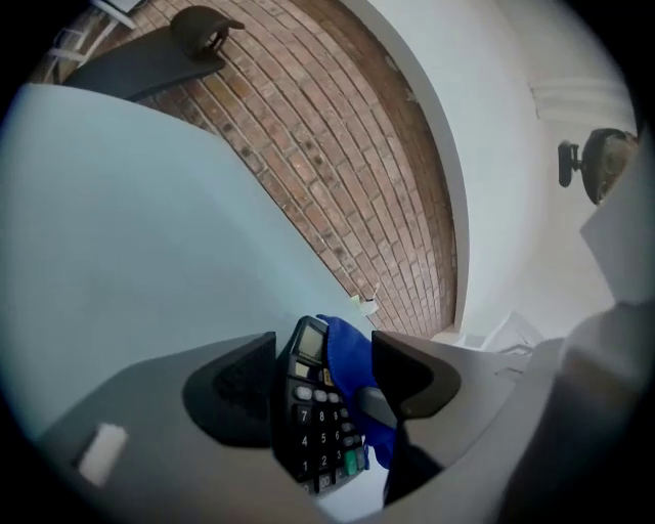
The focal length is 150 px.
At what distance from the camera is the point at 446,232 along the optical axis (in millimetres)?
734

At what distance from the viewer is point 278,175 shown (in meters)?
0.475

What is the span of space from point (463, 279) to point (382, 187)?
0.851 metres

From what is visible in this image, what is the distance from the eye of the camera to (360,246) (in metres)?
0.666

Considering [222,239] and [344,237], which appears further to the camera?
[344,237]

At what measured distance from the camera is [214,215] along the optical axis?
0.174m

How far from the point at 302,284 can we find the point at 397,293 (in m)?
0.736

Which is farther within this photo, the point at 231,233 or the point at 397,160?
the point at 397,160

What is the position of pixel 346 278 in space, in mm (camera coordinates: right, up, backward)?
(94, -90, -733)

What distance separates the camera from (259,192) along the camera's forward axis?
414 millimetres

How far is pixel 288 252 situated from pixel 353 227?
1.135ft

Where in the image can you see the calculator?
(312, 421)

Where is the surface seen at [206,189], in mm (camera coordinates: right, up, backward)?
(-176, 103, -181)

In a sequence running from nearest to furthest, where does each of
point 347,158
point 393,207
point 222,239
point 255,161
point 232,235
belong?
point 222,239 → point 232,235 → point 255,161 → point 347,158 → point 393,207

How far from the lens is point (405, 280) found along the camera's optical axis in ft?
2.744

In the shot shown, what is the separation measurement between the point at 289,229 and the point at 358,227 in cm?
29.1

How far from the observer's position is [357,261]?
2.298 feet

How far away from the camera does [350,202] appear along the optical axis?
567 millimetres
